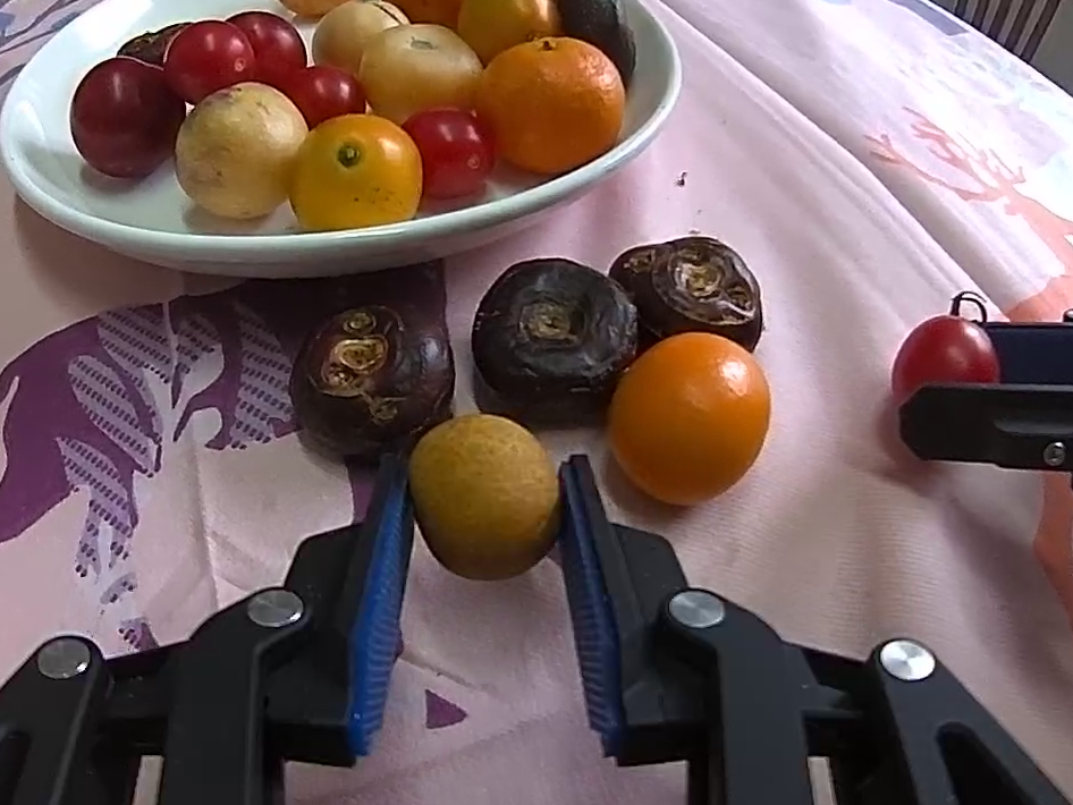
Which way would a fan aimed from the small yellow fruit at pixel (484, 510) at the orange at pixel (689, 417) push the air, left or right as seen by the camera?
right
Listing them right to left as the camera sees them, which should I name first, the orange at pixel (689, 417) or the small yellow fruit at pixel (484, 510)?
the orange
